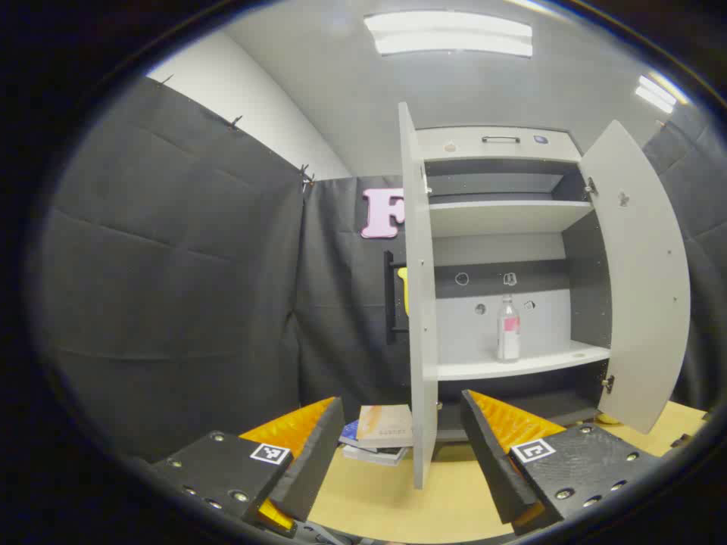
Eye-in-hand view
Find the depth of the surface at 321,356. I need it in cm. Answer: 55.0
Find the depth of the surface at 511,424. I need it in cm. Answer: 7.7
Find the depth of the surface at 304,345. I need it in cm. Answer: 56.7
